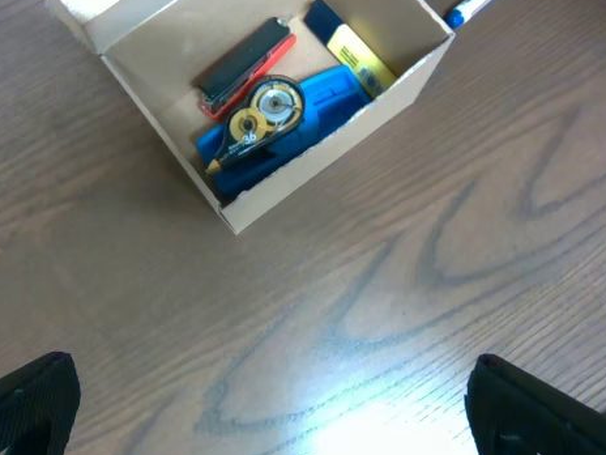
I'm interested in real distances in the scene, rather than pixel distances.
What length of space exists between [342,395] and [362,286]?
0.086 m

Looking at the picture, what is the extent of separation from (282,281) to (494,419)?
0.871ft

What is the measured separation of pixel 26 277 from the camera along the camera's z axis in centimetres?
34.0

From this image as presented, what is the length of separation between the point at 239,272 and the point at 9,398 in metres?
0.279

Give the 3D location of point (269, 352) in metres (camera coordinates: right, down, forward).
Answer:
(-0.027, 0.099, 0.337)

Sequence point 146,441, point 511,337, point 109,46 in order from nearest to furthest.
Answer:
point 109,46, point 146,441, point 511,337

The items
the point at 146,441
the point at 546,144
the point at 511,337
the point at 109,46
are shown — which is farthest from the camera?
the point at 546,144

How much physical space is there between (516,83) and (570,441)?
1.257 feet

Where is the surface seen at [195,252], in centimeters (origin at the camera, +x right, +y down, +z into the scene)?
(-9.0, 2.1, 34.9)

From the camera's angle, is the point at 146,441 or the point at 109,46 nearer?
the point at 109,46

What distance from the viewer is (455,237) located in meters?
0.359

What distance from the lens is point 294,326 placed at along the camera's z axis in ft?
1.120

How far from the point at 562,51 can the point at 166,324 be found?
0.416m

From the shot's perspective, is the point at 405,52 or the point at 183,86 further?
the point at 183,86

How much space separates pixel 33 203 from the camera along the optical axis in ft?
1.153

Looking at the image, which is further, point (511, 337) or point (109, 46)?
point (511, 337)

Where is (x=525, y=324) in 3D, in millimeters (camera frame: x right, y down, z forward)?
(175, 77, 348)

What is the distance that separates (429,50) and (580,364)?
0.266m

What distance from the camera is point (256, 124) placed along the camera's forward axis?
32.6 centimetres

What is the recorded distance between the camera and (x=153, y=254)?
0.348 metres

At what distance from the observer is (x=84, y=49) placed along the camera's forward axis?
1.241 ft

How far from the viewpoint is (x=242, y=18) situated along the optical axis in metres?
0.341

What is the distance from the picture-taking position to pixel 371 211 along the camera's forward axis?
0.360 metres
